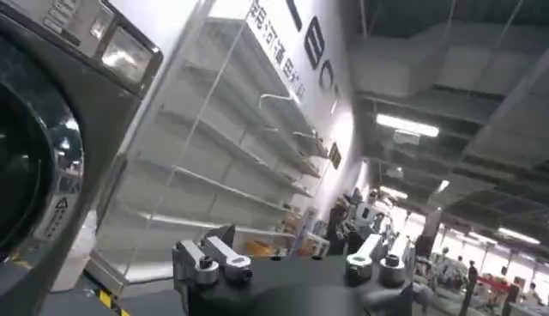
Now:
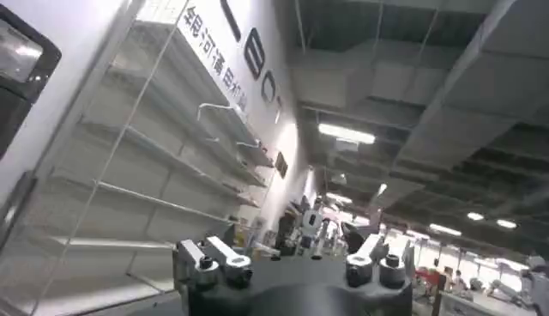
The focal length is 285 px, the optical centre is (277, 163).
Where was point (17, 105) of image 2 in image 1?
[132, 102]
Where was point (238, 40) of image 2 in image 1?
[299, 30]
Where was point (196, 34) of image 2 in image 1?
[259, 26]
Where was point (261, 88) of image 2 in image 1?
[319, 78]
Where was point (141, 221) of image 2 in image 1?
[206, 204]
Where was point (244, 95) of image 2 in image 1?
[303, 85]
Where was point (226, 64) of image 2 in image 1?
[286, 55]
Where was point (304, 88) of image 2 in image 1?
[363, 77]
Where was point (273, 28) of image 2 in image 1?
[334, 15]
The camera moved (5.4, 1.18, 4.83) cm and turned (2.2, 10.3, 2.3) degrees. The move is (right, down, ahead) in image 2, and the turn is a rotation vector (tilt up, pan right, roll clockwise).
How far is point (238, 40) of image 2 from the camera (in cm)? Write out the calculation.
Match in image 1: (299, 30)
Lens distortion: small
Without the rotation = (299, 30) rotated by (-2.2, -10.3, -2.3) degrees = (243, 43)
Disparity in x = 243 − 238 = 5 px, too small to triangulate
Depth by eye ≈ 333.5 cm
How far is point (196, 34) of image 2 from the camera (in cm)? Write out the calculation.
Match in image 1: (259, 26)
Lens distortion: small
Without the rotation = (259, 26) rotated by (-2.2, -10.3, -2.3) degrees = (202, 37)
Disparity in x = 202 − 196 = 6 px, too small to triangulate
Depth by eye ≈ 261.0 cm
